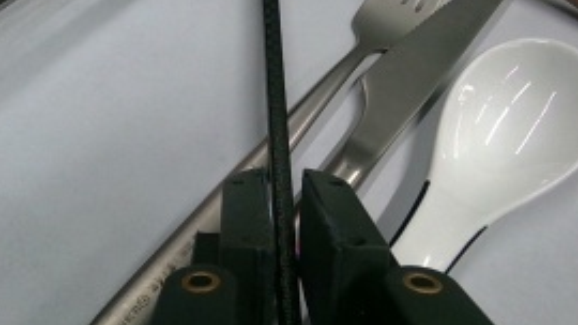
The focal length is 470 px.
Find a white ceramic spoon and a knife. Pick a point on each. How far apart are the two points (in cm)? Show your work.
White ceramic spoon: pixel (523, 118), depth ≈ 13.8 cm
Knife: pixel (442, 37), depth ≈ 16.5 cm
Gap across the image ≈ 3.5 cm
Depth gap = 16.5 − 13.8 = 2.7 cm
Total distance = √(gap across the image² + depth gap²) = √(3.5² + 2.7²) = 4.4 cm
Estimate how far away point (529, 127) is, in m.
0.137
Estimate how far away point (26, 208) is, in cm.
11.9
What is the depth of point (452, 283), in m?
0.070
